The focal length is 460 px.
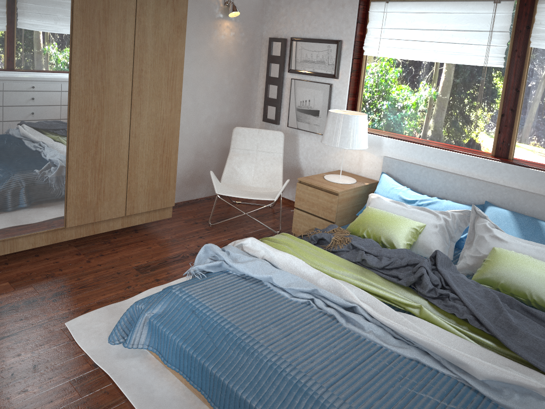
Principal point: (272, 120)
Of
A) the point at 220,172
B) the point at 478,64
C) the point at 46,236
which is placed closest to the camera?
the point at 46,236

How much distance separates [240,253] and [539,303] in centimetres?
163

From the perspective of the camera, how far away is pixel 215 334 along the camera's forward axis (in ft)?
6.81

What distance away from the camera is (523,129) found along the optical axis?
3.41 meters

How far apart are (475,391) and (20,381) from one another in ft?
6.31

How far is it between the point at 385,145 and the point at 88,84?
2.45 metres

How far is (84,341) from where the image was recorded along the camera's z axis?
235 cm

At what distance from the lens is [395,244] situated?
3040mm

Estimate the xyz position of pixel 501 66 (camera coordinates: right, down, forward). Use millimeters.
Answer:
(1710, -403, 3474)

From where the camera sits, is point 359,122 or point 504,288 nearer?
point 504,288

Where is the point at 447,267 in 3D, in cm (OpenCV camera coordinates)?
(97, 81, 257)

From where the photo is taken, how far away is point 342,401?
170 centimetres

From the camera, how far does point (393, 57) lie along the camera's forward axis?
13.4 feet

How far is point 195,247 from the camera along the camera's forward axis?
11.8 feet

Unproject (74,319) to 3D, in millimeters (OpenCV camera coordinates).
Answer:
(-1076, 1083, 2528)

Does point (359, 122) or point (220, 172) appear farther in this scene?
point (220, 172)

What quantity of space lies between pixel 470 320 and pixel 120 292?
198 centimetres

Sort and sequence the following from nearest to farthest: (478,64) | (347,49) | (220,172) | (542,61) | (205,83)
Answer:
1. (542,61)
2. (478,64)
3. (347,49)
4. (205,83)
5. (220,172)

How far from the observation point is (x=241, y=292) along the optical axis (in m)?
2.41

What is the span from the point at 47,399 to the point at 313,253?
1497 millimetres

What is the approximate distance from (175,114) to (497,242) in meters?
2.43

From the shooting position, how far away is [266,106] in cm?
498

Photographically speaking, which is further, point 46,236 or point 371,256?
point 46,236
